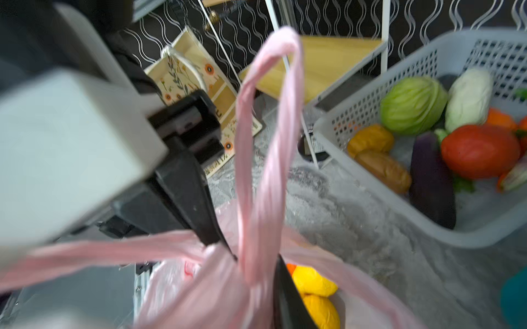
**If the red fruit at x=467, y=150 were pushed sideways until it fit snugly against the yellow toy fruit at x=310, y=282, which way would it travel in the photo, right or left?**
left

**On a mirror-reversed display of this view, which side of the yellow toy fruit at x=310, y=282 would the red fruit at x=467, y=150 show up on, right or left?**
left

